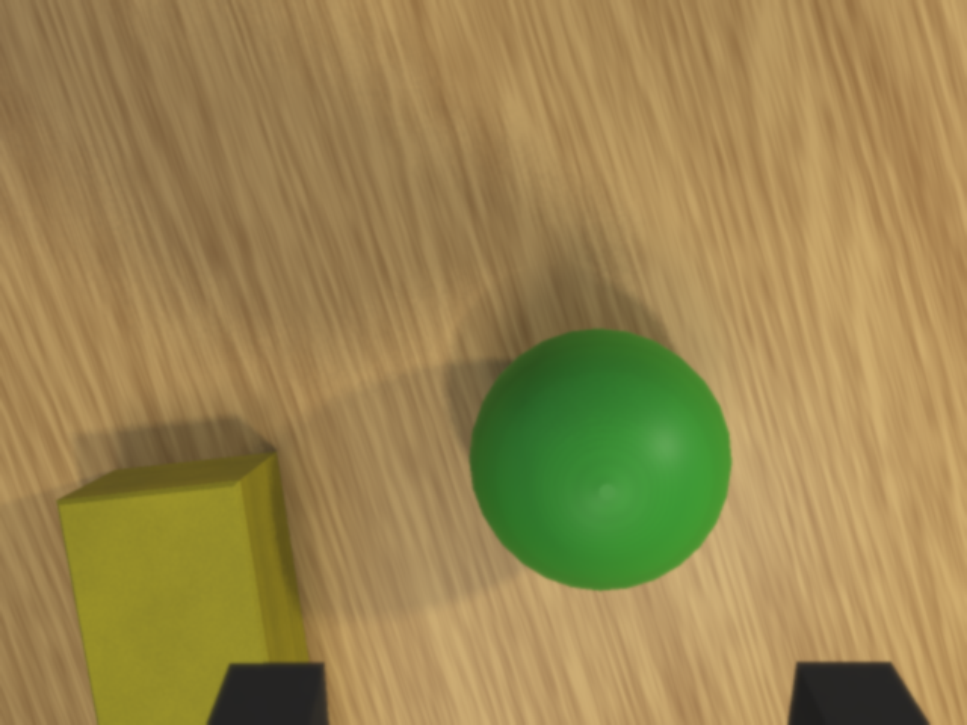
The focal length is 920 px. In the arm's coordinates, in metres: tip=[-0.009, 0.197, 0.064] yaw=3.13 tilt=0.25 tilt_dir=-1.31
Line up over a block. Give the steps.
Block: pixel (180, 583)
Spot straight below the gripper: (552, 505)
Error right in the picture ≈ -0.099 m
Error up in the picture ≈ -0.031 m
Picture right, in the arm's axes = (cos(yaw), sin(yaw)) = (cos(3.13), sin(3.13)) = (-1.000, 0.012)
Picture up, in the arm's axes = (-sin(yaw), cos(yaw)) = (-0.012, -1.000)
Move = error right × picture right + error up × picture up = -0.099 × (-1.000, 0.012) + (-0.031) × (-0.012, -1.000) = (0.099, 0.030) m
New position = tip + move = (-0.009, 0.197) + (0.099, 0.030) = (0.090, 0.227) m
Length of the move = √(0.099² + 0.030²) = 0.103 m
Lined up to begin with (within 0.02 m)? 0.103 ≥ 0.02, so no
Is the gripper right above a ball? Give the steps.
Ball: pixel (600, 459)
Spot straight below the gripper: (552, 505)
Error right in the picture ≈ 0.011 m
Error up in the picture ≈ 0.011 m
Picture right, in the arm's axes = (cos(yaw), sin(yaw)) = (cos(3.13), sin(3.13)) = (-1.000, 0.012)
Picture up, in the arm's axes = (-sin(yaw), cos(yaw)) = (-0.012, -1.000)
Move = error right × picture right + error up × picture up = 0.011 × (-1.000, 0.012) + 0.011 × (-0.012, -1.000) = (-0.011, -0.011) m
New position = tip + move = (-0.009, 0.197) + (-0.011, -0.011) = (-0.020, 0.186) m
Length of the move = √((-0.011)² + (-0.011)²) = 0.016 m
Lined up (within 0.02 m)? 0.016 < 0.02, so yes
